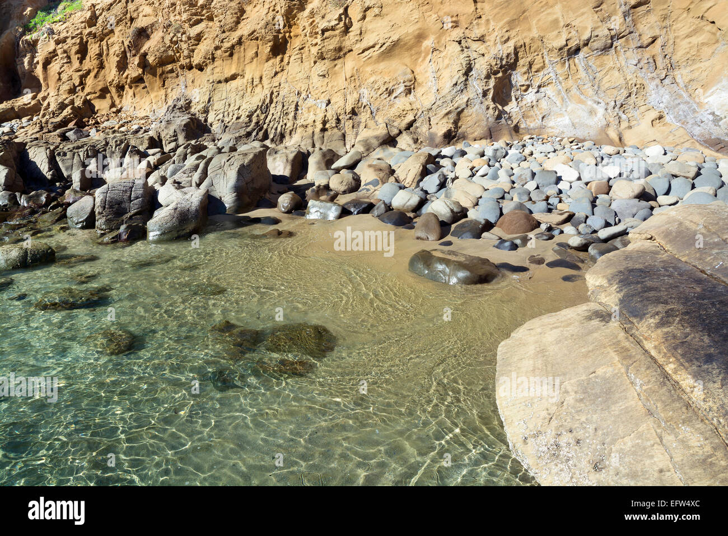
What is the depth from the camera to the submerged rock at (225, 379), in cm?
462.5
